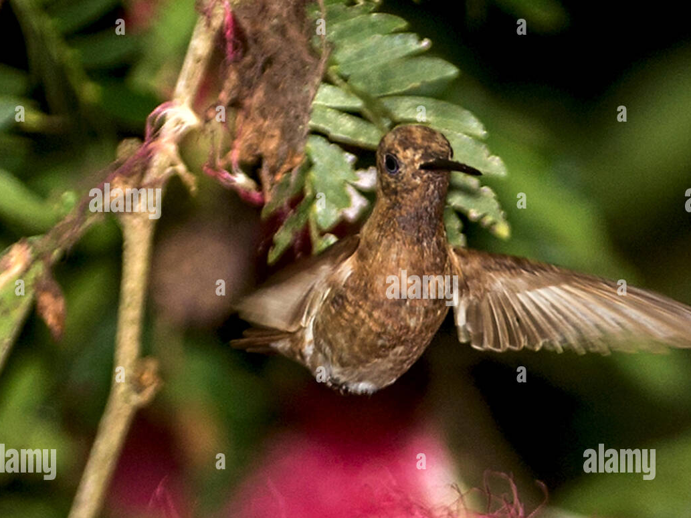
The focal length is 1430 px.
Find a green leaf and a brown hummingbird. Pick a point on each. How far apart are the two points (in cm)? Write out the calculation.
Green leaf: pixel (405, 75), depth ≈ 26.8 cm
Brown hummingbird: pixel (430, 277), depth ≈ 26.0 cm
Gap in the image plane ≈ 3.8 cm
Depth gap = 26.8 - 26.0 = 0.8 cm
Straight-line distance = sqrt(gap in the image plane^2 + depth gap^2) = sqrt(3.8^2 + 0.8^2) = 3.9 cm
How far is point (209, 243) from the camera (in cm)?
33.2
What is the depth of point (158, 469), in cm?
36.8
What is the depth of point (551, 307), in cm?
28.5
